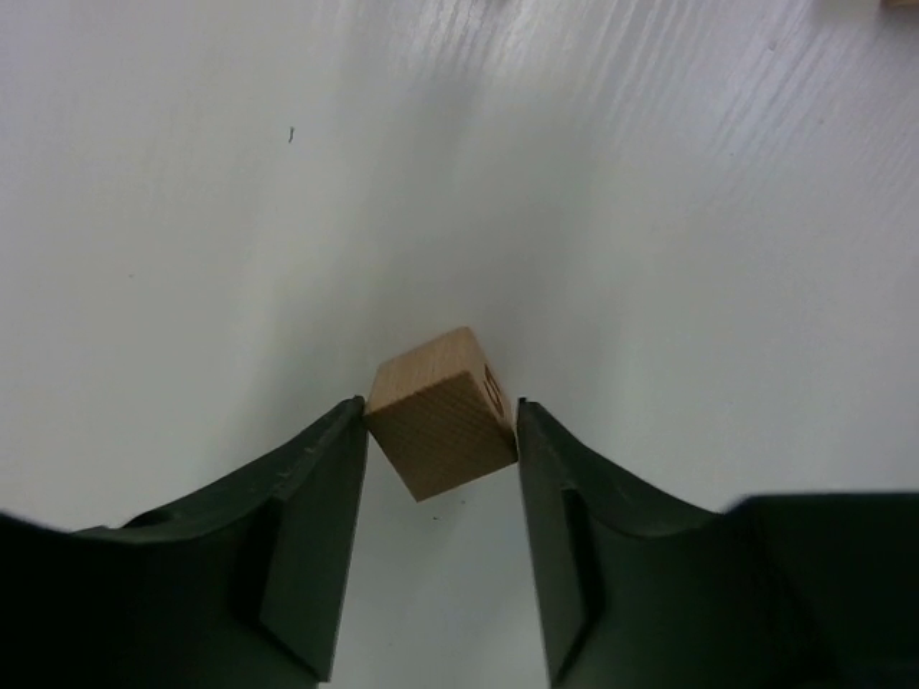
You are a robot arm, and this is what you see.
What's the distance between the gripper's fingertips and the tan block located at (438, 415)?
Answer: 1.4 cm.
